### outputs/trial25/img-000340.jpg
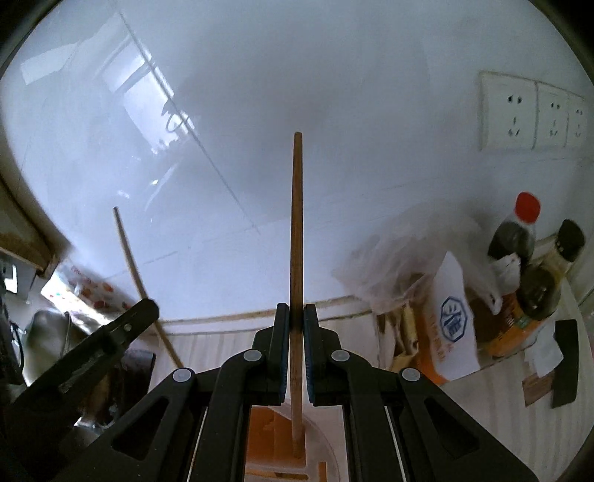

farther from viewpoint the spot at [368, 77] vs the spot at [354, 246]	the spot at [354, 246]
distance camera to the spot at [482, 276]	0.19 m
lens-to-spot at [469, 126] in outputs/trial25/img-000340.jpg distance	0.14 m
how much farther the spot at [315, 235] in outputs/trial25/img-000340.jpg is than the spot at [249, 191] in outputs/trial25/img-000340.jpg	0.04 m
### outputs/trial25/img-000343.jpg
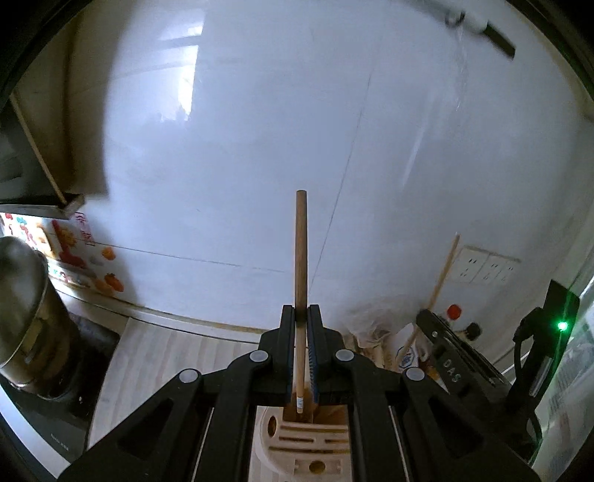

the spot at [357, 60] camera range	0.18 m
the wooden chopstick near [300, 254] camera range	0.13 m
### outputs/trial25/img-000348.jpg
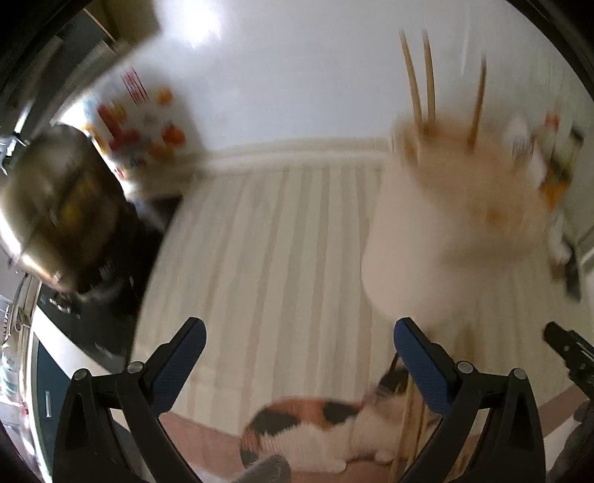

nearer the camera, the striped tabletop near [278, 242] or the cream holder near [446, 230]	the cream holder
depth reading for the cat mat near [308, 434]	0.22 m
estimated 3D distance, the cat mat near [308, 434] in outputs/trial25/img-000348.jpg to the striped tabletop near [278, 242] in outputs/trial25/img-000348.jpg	0.28 m
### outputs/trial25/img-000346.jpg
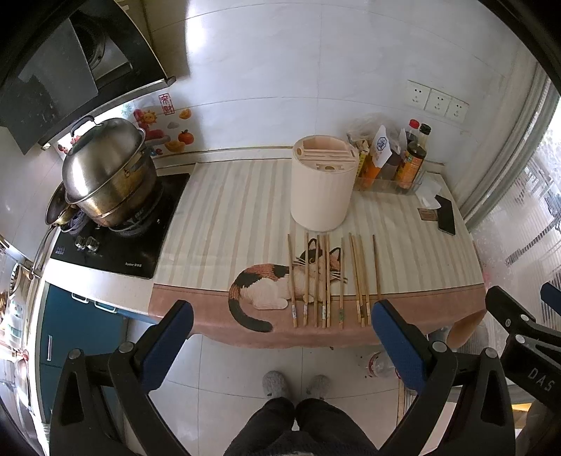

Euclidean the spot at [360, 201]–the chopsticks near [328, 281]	0.28 m
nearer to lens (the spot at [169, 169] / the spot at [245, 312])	the spot at [245, 312]
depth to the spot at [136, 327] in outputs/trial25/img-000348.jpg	0.31 m
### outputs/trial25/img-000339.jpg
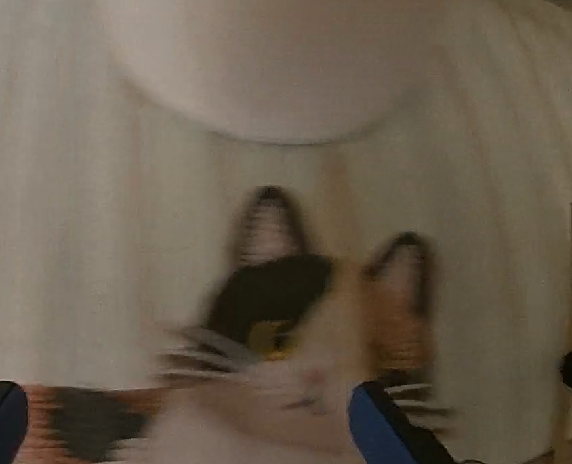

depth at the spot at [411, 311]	0.18 m
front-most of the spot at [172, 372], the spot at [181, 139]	the spot at [172, 372]
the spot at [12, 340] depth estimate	0.14 m
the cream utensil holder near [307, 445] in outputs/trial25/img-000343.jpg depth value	0.19 m
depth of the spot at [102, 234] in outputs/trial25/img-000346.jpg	0.57 m
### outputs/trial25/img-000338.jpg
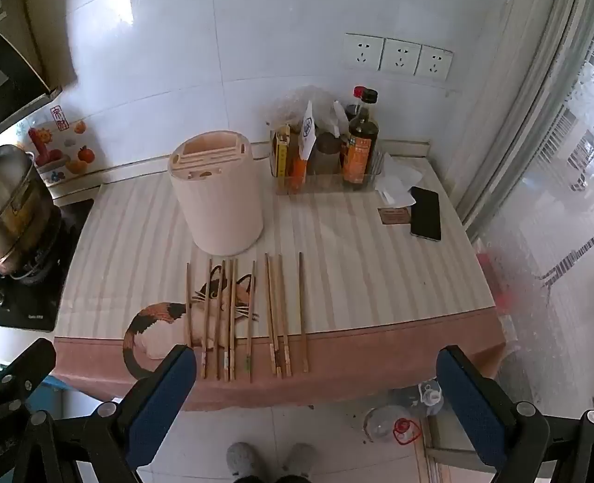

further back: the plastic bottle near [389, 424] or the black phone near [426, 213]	the plastic bottle
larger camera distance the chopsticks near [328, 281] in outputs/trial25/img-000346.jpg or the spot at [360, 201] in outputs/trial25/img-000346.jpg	the spot at [360, 201] in outputs/trial25/img-000346.jpg
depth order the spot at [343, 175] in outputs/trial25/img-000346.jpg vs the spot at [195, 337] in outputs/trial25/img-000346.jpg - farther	the spot at [195, 337] in outputs/trial25/img-000346.jpg
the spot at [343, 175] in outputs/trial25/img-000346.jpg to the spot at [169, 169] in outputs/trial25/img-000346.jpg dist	0.67 m
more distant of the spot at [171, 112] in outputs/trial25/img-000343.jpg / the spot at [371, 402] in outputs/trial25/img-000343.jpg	the spot at [171, 112] in outputs/trial25/img-000343.jpg
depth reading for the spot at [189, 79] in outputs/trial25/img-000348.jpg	0.27 m
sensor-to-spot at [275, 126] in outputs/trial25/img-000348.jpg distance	0.37 m
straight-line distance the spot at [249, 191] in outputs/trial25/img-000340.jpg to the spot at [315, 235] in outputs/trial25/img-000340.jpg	0.09 m
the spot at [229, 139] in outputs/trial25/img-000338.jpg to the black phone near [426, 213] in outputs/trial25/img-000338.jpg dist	0.47 m
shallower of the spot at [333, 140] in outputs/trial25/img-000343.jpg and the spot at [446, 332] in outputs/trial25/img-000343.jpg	the spot at [446, 332] in outputs/trial25/img-000343.jpg
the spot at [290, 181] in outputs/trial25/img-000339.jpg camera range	0.18 m
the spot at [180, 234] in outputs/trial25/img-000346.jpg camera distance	0.57 m
